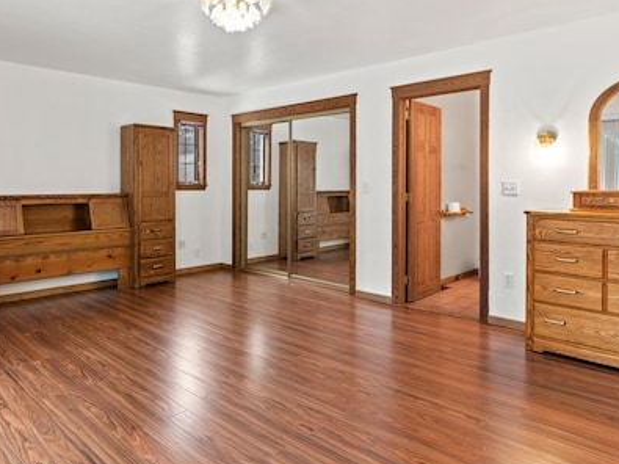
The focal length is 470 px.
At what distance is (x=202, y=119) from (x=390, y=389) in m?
4.70

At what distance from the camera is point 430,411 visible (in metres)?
2.75

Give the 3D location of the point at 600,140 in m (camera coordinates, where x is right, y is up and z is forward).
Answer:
(2.19, 0.72, 3.96)

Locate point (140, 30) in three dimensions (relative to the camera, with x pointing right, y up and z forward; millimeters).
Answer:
(-1405, 1676, 3615)

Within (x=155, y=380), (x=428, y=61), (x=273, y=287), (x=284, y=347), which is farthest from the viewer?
(x=273, y=287)

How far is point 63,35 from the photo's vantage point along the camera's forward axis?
3629mm

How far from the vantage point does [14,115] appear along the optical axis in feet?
14.8

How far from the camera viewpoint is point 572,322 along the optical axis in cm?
366

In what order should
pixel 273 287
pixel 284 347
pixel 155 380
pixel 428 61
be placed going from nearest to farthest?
pixel 155 380 < pixel 284 347 < pixel 428 61 < pixel 273 287

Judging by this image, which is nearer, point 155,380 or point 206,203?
point 155,380

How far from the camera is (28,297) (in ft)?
15.4

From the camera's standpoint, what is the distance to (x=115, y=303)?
4718mm

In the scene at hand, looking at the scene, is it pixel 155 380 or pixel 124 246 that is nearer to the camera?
pixel 155 380

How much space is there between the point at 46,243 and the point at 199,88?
110 inches

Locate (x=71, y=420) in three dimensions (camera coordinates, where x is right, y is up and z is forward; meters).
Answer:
(-1.25, -0.99, 2.37)

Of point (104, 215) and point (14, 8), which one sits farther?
point (104, 215)

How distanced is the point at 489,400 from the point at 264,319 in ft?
6.70

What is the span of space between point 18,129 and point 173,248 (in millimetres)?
2261

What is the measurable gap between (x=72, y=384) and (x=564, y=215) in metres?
3.51

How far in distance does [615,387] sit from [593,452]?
3.18 feet

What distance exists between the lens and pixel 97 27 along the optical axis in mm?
3492

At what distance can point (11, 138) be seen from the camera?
4.50m

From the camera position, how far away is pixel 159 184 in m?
5.55
